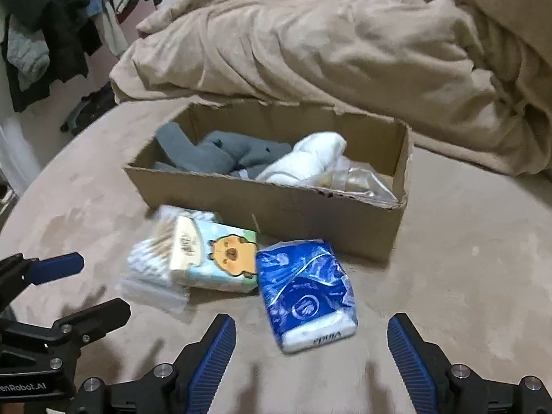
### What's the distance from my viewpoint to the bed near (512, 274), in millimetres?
209 millimetres

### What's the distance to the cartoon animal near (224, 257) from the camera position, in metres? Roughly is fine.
0.18 metres

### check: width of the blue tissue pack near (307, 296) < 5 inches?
yes

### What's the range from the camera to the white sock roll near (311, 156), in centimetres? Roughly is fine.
22 centimetres

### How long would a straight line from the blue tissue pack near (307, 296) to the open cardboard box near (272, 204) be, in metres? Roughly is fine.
0.07 metres

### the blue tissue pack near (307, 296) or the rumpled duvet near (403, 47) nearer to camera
the blue tissue pack

